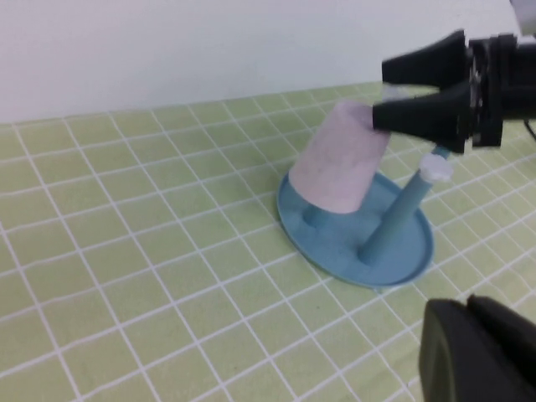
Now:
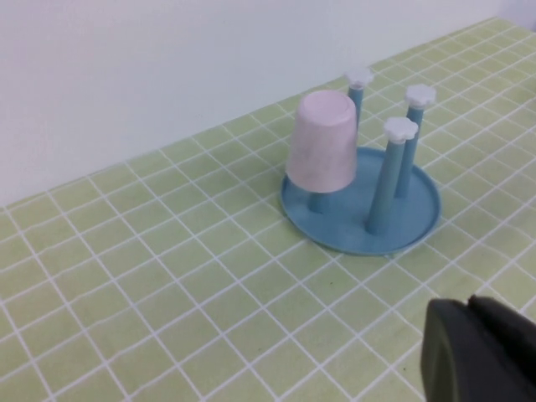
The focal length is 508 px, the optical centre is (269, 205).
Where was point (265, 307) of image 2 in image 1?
[247, 320]
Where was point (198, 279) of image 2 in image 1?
[176, 271]
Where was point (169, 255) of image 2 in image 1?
[147, 236]
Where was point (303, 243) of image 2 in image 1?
[293, 256]
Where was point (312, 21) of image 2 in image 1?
[343, 20]
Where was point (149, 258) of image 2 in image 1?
[124, 234]
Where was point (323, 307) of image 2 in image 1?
[307, 333]
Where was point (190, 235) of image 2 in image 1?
[173, 218]
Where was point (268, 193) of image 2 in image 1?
[263, 191]
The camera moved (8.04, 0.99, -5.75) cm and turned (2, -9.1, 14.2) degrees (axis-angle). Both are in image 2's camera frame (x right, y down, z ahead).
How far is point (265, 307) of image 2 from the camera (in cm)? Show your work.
In image 1: (247, 320)
Lens distortion: small
Without the rotation = (247, 320) rotated by (-2, 9.1, -14.2) degrees = (359, 332)
Parallax in x = 359 - 265 = 94 px
Pixels from centre = 359 - 269 = 90 px
Depth = (focal length * move right - pixels from centre * move ahead) / parallax = (508 * 8.04 - 90 * (-5.75)) / 94 = (4084.32 - (-517.5)) / 94 = 4601.82 / 94 = 49.0 cm
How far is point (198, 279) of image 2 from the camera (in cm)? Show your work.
In image 1: (176, 271)
Lens distortion: small
Without the rotation = (176, 271) rotated by (-2, 9.1, -14.2) degrees = (278, 299)
Parallax in x = 278 - 198 = 80 px
Pixels from centre = 278 - 269 = 9 px
Depth = (focal length * move right - pixels from centre * move ahead) / parallax = (508 * 8.04 - 9 * (-5.75)) / 80 = (4084.32 - (-51.75)) / 80 = 4136.07 / 80 = 51.7 cm
